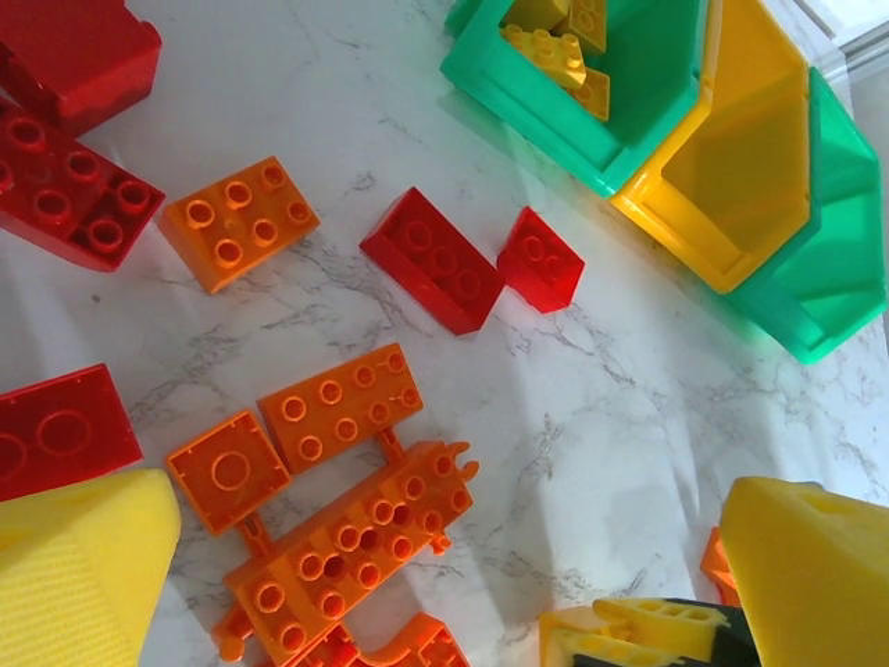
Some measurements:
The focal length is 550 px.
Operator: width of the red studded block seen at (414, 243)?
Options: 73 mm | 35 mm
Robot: 35 mm
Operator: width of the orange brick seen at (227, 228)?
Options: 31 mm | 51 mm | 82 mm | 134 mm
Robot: 31 mm
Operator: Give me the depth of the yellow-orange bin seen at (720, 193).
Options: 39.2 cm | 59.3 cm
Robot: 39.2 cm
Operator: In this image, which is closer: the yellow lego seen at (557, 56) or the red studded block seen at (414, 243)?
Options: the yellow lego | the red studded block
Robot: the red studded block
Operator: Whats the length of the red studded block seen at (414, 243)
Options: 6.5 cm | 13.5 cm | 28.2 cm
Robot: 6.5 cm
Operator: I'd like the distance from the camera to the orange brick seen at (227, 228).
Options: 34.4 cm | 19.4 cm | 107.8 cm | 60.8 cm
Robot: 19.4 cm
